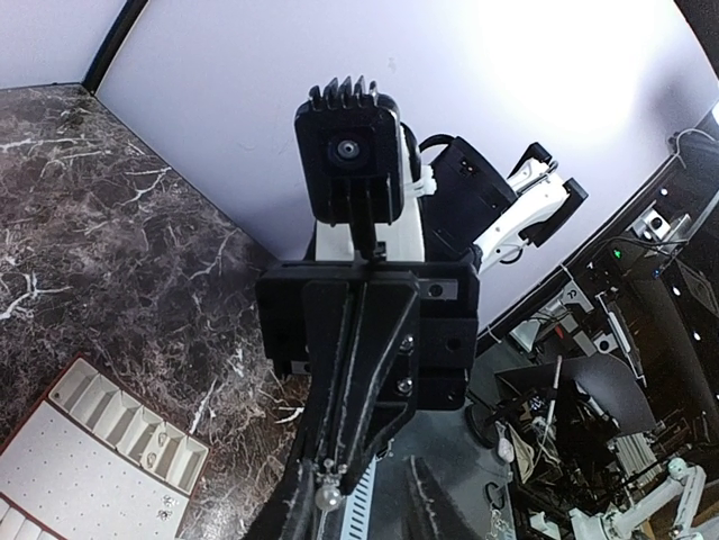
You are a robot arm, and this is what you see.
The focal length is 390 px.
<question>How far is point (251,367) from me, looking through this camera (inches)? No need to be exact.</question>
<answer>18in.</answer>
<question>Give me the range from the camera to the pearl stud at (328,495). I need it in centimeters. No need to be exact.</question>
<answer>9cm.</answer>
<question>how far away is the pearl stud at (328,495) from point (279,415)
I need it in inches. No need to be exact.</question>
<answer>15in.</answer>
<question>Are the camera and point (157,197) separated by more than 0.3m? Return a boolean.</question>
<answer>True</answer>
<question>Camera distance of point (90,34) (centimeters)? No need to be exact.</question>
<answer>54cm.</answer>
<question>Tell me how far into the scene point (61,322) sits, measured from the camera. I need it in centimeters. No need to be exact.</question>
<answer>31cm.</answer>
